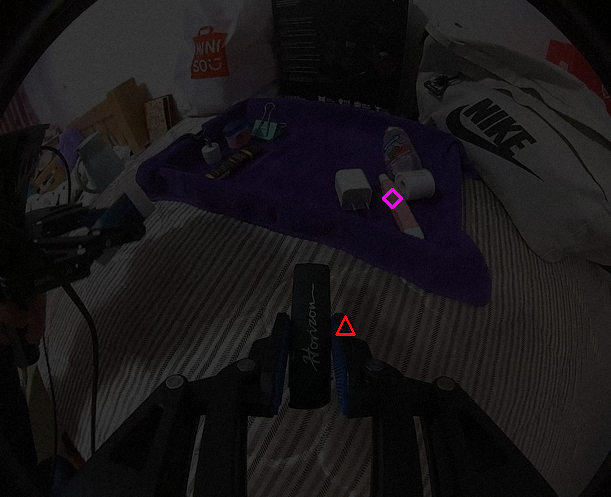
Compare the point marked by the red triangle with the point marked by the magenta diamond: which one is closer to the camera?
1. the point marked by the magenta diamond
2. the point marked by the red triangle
2
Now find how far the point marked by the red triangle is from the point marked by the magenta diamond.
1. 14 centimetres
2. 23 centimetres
1
